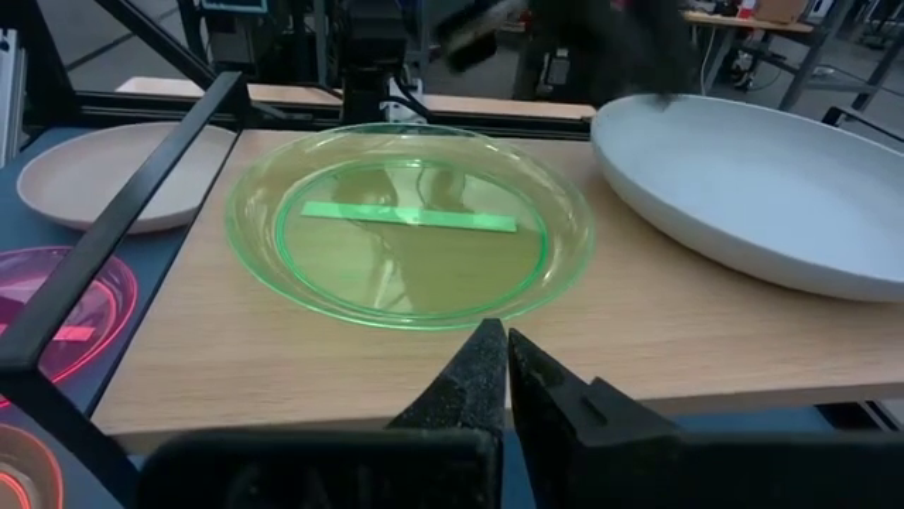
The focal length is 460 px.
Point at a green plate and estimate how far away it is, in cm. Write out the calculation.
Position in the image: (410, 225)
Edges: (228, 226), (592, 226)
Span in the image = 592 - 228 = 364 px
Actual span ≈ 16.3 cm
Depth = focal length · actual span / span in the image = 460 · 16.3 / 364 = 20.6 cm
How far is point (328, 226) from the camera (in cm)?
20.1
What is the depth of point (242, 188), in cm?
21.9
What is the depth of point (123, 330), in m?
0.316
